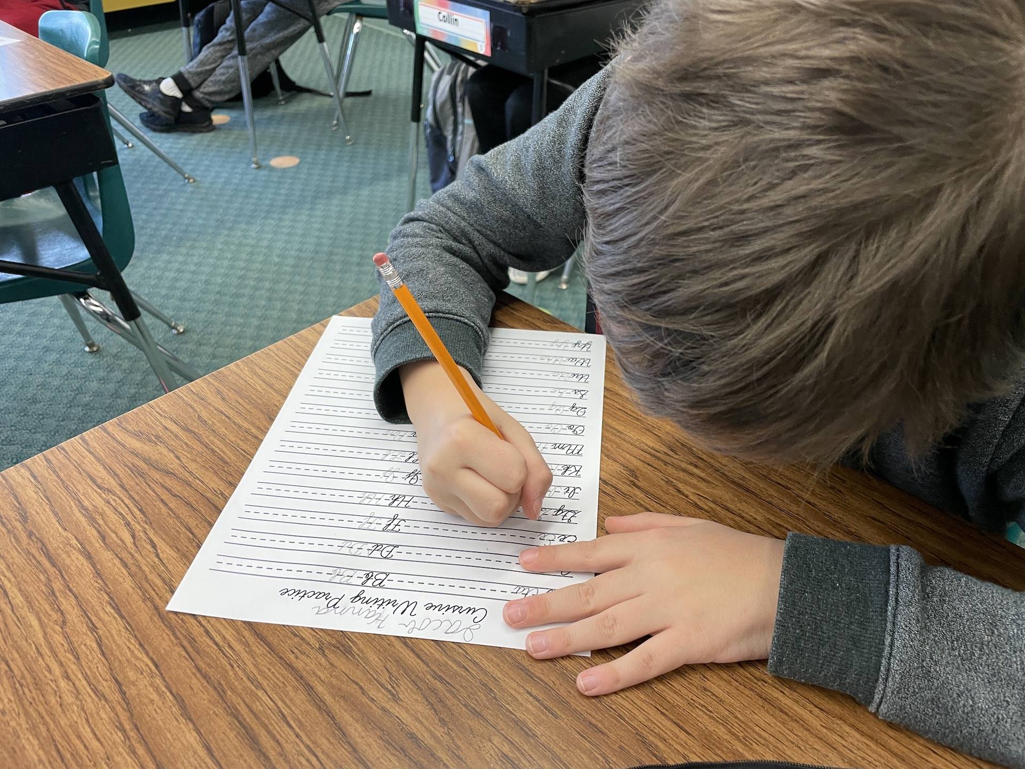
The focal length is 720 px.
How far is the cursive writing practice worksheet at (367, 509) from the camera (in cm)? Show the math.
Opposite edges: (182, 577), (587, 574)
True span ≈ 28.1 cm
Span in the image = √((587 - 182)² + (577 - 574)²) = 405 px
Distance = focal length · true span / span in the image = 720 · 28.1 / 405 = 50.0 cm
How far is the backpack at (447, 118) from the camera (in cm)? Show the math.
Opposite edges: (447, 63), (453, 181)
True span ≈ 31.9 cm
Span in the image = √((453 - 447)² + (181 - 63)²) = 118 px
Distance = focal length · true span / span in the image = 720 · 31.9 / 118 = 194.6 cm
